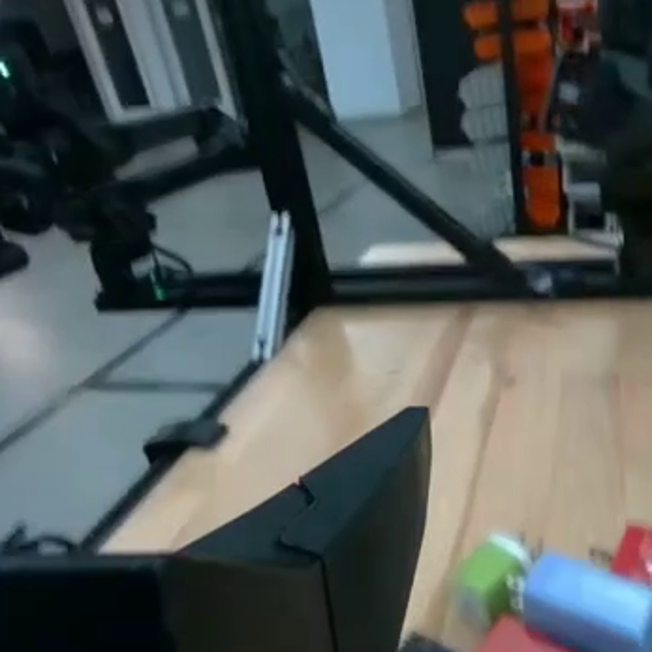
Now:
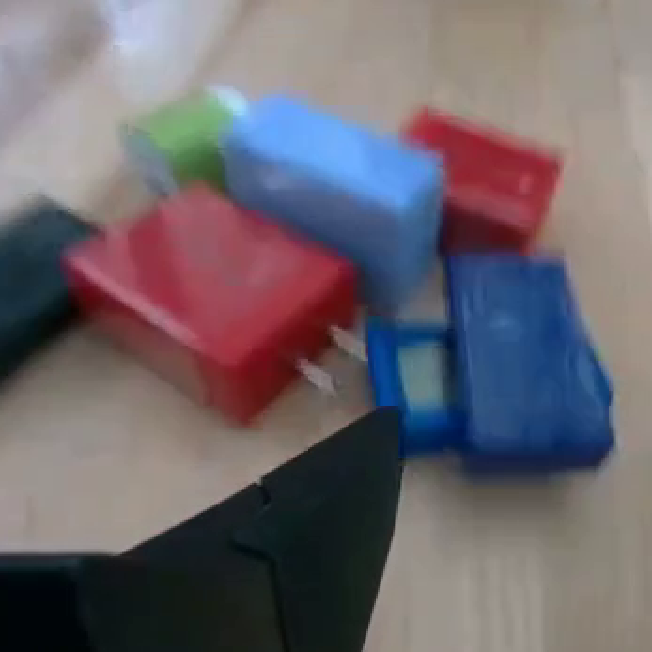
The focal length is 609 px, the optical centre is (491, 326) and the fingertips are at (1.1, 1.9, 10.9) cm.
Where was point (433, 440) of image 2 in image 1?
out of view
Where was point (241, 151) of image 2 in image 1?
[532, 601]
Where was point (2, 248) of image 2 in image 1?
out of view
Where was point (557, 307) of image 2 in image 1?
out of view
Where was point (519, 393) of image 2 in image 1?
out of view
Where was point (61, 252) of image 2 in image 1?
out of view
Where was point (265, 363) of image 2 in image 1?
out of view
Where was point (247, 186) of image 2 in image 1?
[534, 618]
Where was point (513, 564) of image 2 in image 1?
out of view
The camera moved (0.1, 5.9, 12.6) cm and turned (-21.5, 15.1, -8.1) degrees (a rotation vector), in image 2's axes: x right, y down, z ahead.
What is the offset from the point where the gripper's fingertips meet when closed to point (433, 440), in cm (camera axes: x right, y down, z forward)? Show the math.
Same point in image 1: out of view, so can't triangulate
Depth ~ 15.0 cm
Right of the camera = (x - centre x) * depth / focal length = (433 - 491) * 15.0 / 609 = -1.4 cm
Down from the camera = (y - centre y) * depth / focal length = (440 - 326) * 15.0 / 609 = 2.8 cm
From the fingertips = (right, down, depth) - fingertips = (-1.4, 2.8, 15.0) - (1.1, 1.9, 10.9) = (-2.5, 0.9, 4.1) cm
Is that point where the fingertips would close? no
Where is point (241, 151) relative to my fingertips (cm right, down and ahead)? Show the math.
Same point in image 1: (532, 601)
Lens distortion: small
Without the rotation = (532, 601) rotated by (21.5, -15.1, 8.1) degrees = (351, 350)
Parallax in y = 350 - 151 = 199 px
Pixels from centre = 350 - 326 = 24 px
Depth = (focal length * move down - pixels from centre * move ahead) / parallax = (609 * 5.9 - 24 * 12.6) / 199 = (3593.1 - 302.4) / 199 = 3290.7 / 199 = 16.5 cm
Right of the camera = (x - centre x) * depth / focal length = (241 - 491) * 16.5 / 609 = -6.8 cm
Down from the camera = (y - centre y) * depth / focal length = (151 - 326) * 16.5 / 609 = -4.7 cm
From the fingertips = (right, down, depth) - fingertips = (-6.8, -4.7, 16.5) - (1.1, 1.9, 10.9) = (-7.9, -6.6, 5.6) cm
Is that point where the fingertips would close? no
